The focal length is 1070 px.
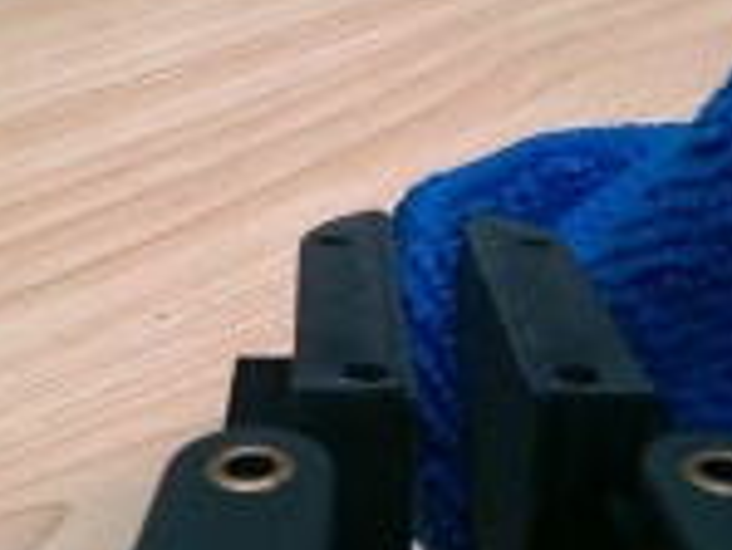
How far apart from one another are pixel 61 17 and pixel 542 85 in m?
0.125

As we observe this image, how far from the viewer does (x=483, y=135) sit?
24.7cm

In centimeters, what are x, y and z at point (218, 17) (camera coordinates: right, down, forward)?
(-3.9, -6.7, 27.6)

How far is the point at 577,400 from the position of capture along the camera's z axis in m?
0.076

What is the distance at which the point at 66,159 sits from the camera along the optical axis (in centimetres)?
23.4

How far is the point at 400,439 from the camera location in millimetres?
77

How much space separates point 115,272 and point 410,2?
0.394 feet

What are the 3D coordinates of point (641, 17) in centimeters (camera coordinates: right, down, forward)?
(7.3, -6.9, 28.4)

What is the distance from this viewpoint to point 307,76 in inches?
10.21

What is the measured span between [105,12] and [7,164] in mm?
62

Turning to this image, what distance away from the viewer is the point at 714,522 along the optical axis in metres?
0.066

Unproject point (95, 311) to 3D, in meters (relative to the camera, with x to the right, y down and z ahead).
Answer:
(-0.052, 0.007, 0.204)

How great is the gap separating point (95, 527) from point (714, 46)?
19.6 cm

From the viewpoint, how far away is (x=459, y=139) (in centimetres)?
24.5

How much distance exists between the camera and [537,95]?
0.258 metres

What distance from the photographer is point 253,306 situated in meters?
0.207
